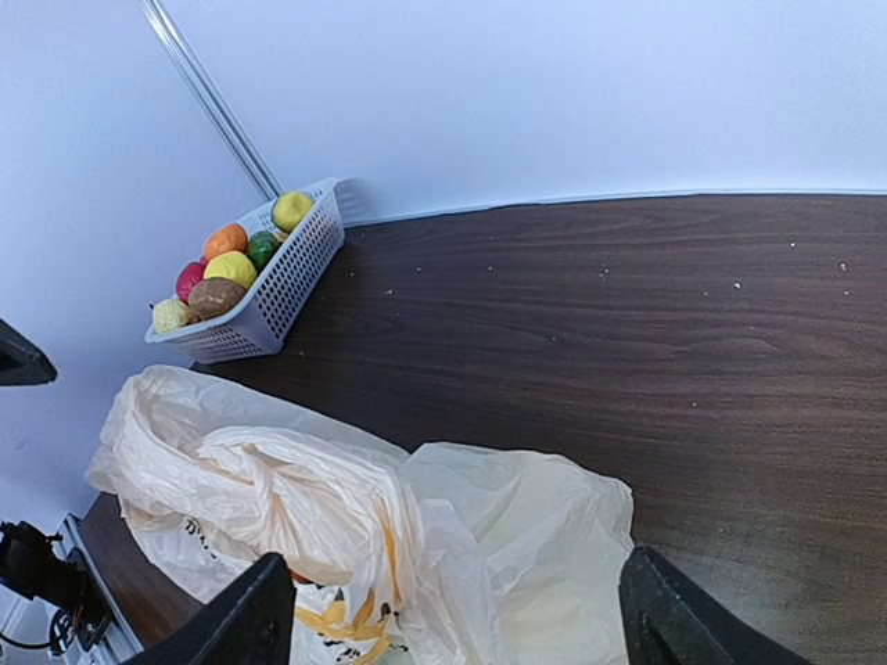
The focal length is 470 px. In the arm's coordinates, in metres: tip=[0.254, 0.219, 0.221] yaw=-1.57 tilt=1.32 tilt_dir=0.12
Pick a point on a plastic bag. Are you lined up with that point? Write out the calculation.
Plastic bag: at (325, 498)
Spot straight below the gripper: below the image
Gap right in the image ≈ -0.056 m
Gap up in the image ≈ 0.042 m
Image right, in the arm's axes = (cos(yaw), sin(yaw)) = (cos(-1.57), sin(-1.57)) = (0.001, -1.000)
Image up, in the arm's axes = (-sin(yaw), cos(yaw)) = (1.000, 0.001)
Move = gap right × image right + gap up × image up = -0.056 × (0.001, -1.000) + 0.042 × (1.000, 0.001) = (0.042, 0.056) m
New position = tip + move = (0.254, 0.219) + (0.042, 0.056) = (0.296, 0.275) m
Distance to move = √(0.042² + 0.056²) = 0.070 m
Lined up (within 0.02 m)? 0.070 ≥ 0.02, so no
